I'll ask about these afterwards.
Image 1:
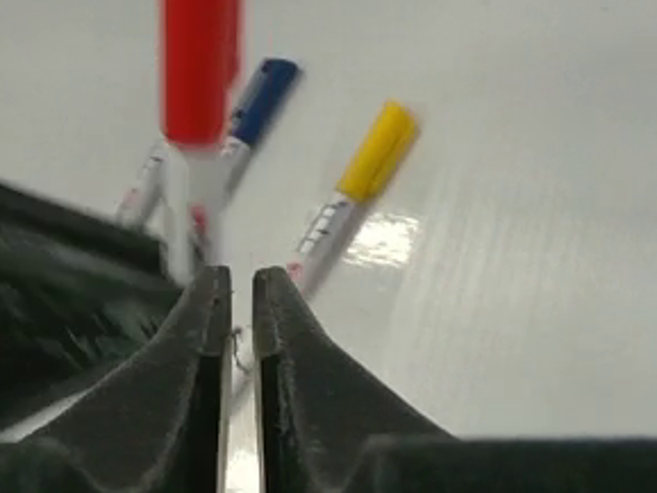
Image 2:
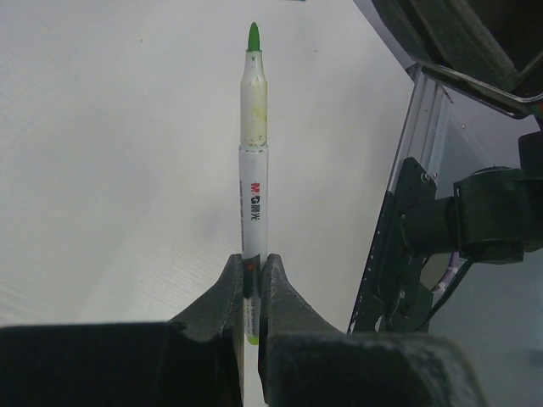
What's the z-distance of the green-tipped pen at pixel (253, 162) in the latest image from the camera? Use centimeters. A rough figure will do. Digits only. 11
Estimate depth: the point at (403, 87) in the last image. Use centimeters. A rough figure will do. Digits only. 49
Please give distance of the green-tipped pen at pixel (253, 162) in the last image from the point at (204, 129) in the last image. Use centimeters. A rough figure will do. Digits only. 17
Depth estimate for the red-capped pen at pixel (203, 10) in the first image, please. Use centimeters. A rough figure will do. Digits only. 12
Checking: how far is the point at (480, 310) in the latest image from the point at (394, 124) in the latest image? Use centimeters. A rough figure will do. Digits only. 33
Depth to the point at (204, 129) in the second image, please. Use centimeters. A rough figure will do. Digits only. 27
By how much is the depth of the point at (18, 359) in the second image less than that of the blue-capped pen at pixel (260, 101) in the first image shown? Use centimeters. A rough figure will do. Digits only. 35
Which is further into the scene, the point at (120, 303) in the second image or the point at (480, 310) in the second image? point at (480, 310) in the second image
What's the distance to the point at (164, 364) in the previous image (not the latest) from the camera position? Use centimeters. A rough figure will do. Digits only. 10
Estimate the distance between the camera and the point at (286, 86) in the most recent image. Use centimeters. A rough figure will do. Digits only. 34
